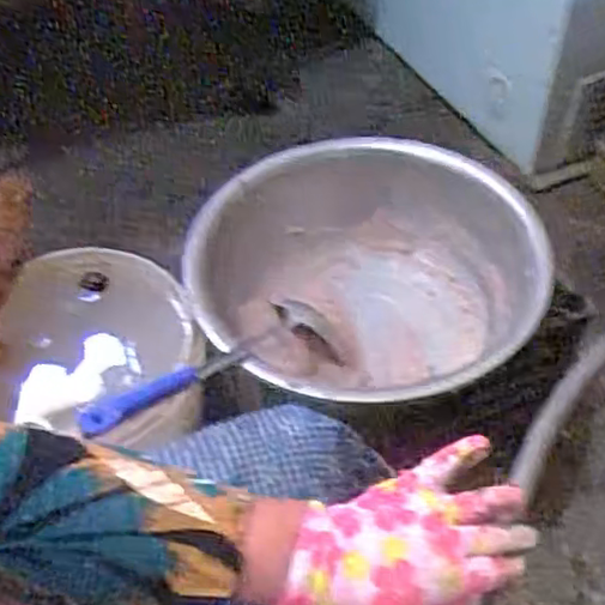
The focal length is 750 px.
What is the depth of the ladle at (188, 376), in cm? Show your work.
Opposite edges: (80, 412), (335, 335)
Real size ~ 27.3 cm
Apparent size = sqrt((335 - 80)**2 + (412 - 335)**2) = 266 px
Distance from the camera = focal length * real size / apparent size = 750 * 27.3 / 266 = 77.0 cm
